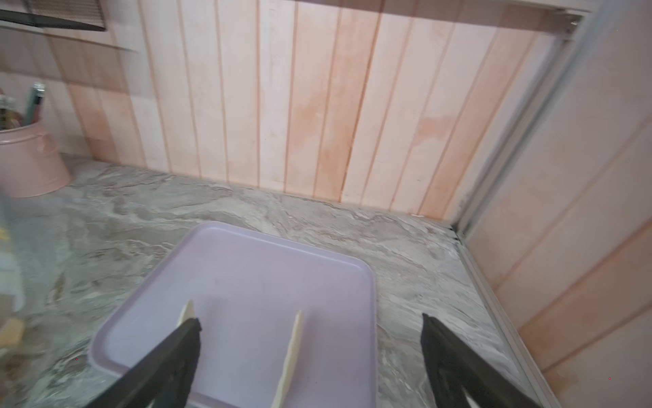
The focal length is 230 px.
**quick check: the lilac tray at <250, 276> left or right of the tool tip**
Confirmed: left.

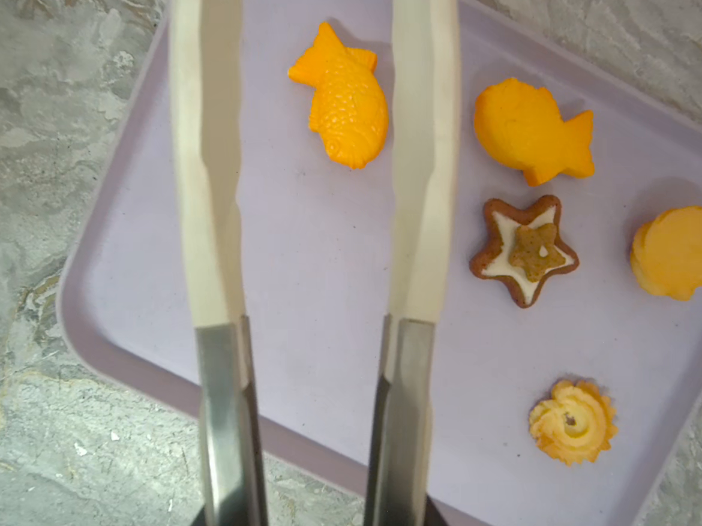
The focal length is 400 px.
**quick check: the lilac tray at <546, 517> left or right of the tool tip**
Confirmed: right.

